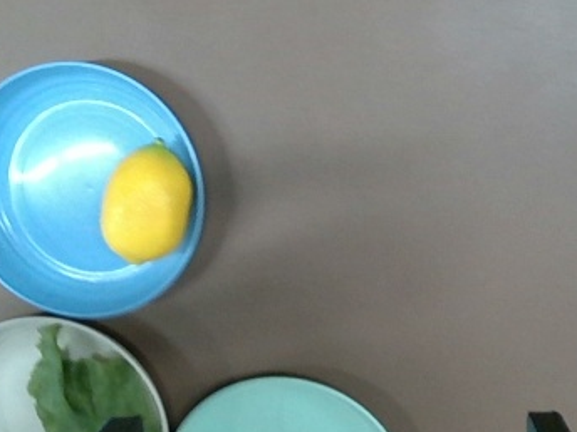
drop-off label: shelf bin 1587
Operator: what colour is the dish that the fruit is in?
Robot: bright blue
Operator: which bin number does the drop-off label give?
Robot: the label says bin 1587.
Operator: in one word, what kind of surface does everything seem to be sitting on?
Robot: tabletop
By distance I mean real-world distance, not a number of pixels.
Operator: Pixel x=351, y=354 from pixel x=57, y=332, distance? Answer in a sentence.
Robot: A string stretched from pixel x=351, y=354 to pixel x=57, y=332 would measure 9.2 in.
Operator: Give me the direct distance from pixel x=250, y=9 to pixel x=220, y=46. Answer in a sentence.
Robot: Measured point to point, pixel x=250, y=9 and pixel x=220, y=46 are 1.4 in apart.
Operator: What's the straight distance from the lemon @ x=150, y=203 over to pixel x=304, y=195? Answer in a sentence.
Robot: The segment joining the lemon @ x=150, y=203 and pixel x=304, y=195 has a length of 4.5 in.
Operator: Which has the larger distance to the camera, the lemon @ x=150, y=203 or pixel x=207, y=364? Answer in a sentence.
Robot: Looking at the lemon @ x=150, y=203 and pixel x=207, y=364, the one further back is pixel x=207, y=364.
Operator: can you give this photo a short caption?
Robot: lemon and leafy greens on dishes
